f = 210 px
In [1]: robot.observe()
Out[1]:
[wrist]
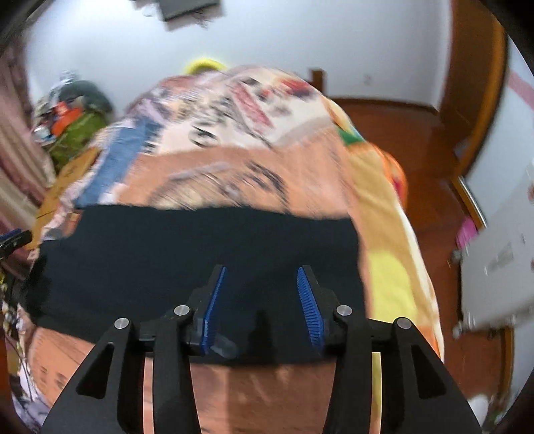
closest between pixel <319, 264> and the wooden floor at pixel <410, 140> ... Pixel <319, 264>.
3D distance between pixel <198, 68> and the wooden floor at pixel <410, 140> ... 1673 millimetres.
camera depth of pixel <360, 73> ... 1178 millimetres.
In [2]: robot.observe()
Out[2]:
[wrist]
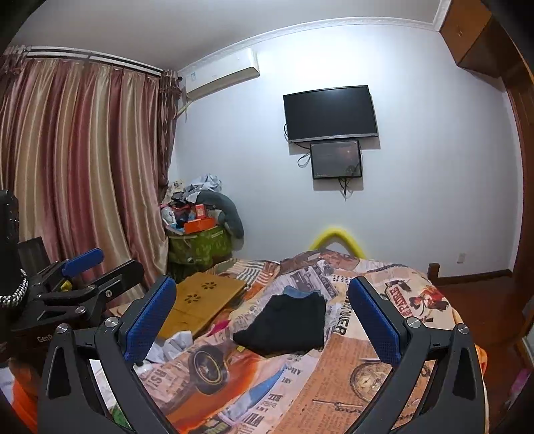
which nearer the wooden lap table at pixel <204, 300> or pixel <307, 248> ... The wooden lap table at pixel <204, 300>.
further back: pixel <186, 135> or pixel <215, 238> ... Pixel <186, 135>.
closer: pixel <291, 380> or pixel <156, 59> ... Pixel <291, 380>.
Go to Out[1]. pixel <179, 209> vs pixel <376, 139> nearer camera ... Pixel <179, 209>.
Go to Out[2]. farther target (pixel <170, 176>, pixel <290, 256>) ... Pixel <170, 176>.
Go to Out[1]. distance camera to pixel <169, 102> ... 582 millimetres.
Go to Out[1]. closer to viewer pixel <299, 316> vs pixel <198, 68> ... Pixel <299, 316>.
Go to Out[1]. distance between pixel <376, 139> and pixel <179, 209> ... 1432 millimetres.
